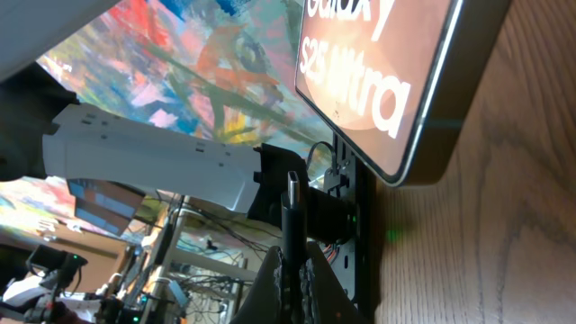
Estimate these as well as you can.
Would you say the spot at pixel x=371, y=288 is behind the spot at pixel x=92, y=285, depth-wise, from the camera's view? True or false?
=> false
Estimate how far from the lens the spot at pixel x=313, y=212 is.
=> 14.2 inches
which is deeper the spot at pixel x=493, y=292 or the spot at pixel x=103, y=310
=> the spot at pixel x=103, y=310
